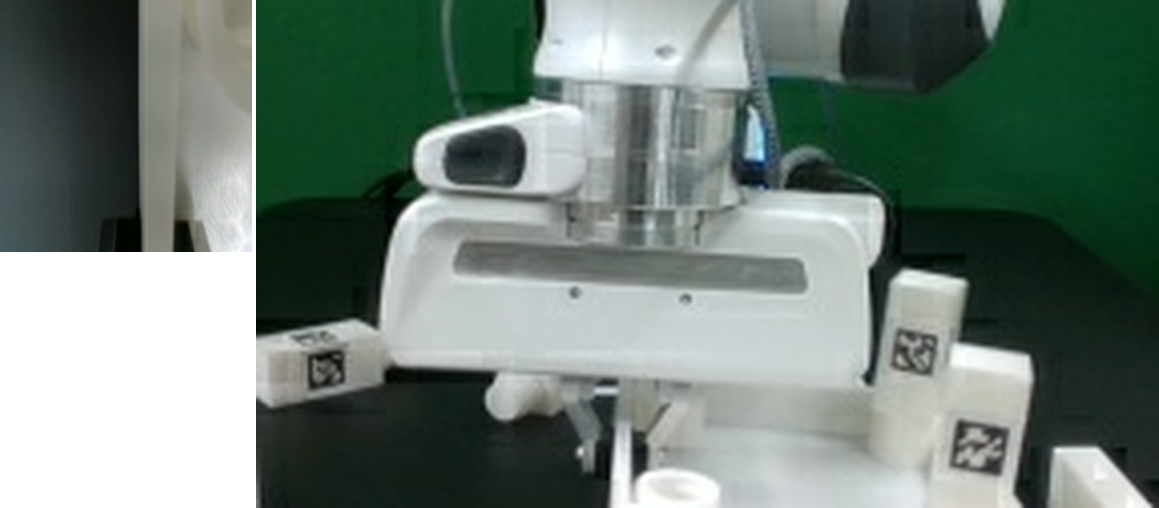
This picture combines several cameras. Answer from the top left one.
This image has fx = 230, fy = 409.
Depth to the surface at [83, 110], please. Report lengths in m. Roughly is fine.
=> about 0.10 m
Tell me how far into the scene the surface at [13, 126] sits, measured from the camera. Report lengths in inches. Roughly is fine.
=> about 4 in
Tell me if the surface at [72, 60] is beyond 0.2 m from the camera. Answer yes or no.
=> no
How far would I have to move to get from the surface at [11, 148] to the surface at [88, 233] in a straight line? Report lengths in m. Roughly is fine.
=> about 0.04 m
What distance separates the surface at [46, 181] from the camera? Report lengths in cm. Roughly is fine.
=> about 11 cm
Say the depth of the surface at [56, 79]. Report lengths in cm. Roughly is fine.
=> about 10 cm
